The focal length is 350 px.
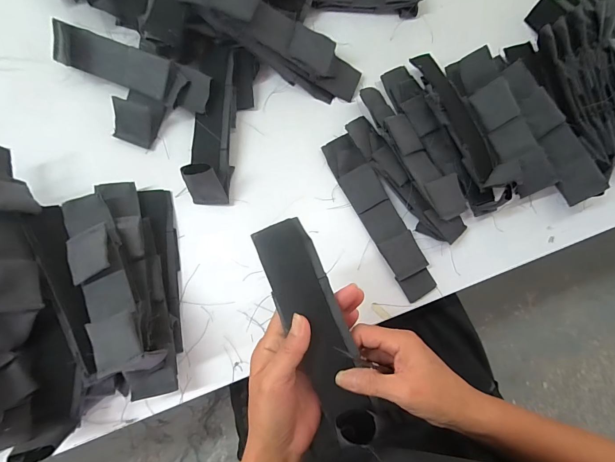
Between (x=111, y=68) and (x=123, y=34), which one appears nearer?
(x=111, y=68)

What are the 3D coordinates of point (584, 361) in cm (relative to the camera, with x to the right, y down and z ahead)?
(98.2, 46.1, 110.9)

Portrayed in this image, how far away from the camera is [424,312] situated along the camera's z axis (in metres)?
0.51

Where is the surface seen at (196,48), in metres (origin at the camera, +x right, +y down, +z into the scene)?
(-0.142, -0.237, 0.488)

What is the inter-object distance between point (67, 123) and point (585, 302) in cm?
155.7

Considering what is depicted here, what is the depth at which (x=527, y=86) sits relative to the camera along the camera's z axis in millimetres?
439

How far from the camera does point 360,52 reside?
1.630 feet

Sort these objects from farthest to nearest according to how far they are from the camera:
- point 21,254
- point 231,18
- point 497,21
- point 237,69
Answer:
point 497,21
point 237,69
point 231,18
point 21,254

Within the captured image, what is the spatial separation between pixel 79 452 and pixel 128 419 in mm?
1022

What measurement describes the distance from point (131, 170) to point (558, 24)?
0.58 meters

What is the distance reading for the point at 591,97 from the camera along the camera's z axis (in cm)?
42.0

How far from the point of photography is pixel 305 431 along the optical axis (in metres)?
0.27

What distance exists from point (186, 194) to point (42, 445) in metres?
0.29

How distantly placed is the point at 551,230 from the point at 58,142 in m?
0.65

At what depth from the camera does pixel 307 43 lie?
442 millimetres

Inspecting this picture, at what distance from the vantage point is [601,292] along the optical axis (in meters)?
1.18

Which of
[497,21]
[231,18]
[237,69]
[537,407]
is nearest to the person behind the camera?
[231,18]

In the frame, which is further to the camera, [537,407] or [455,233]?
[537,407]

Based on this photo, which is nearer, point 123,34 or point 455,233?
point 455,233

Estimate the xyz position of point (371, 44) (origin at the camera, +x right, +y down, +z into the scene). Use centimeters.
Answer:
(9.2, -25.9, 49.9)

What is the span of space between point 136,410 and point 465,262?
0.44m

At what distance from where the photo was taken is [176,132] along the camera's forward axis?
469mm

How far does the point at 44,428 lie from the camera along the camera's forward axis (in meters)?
0.35
